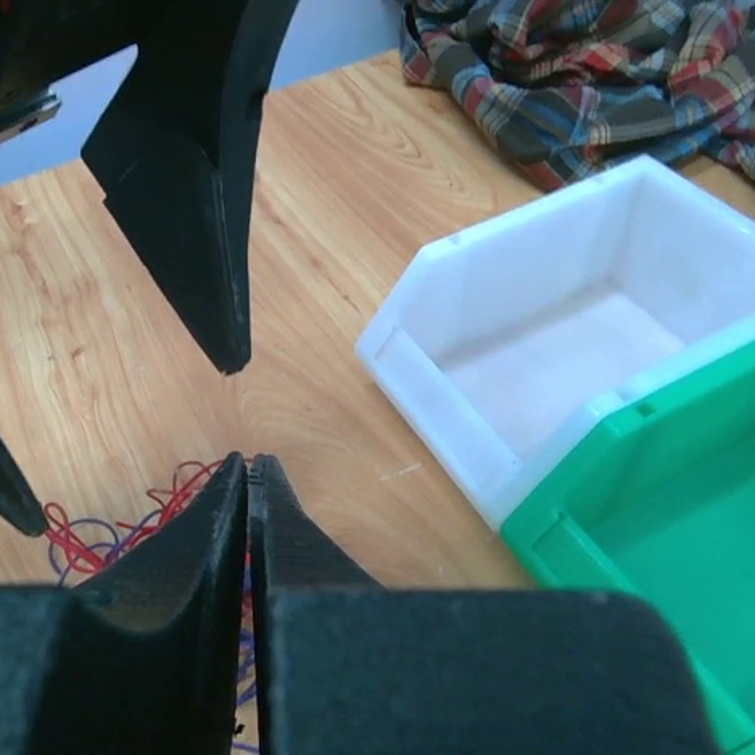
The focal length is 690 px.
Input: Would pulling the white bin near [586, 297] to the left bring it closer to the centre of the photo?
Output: yes
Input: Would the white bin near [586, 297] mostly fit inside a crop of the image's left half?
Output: no
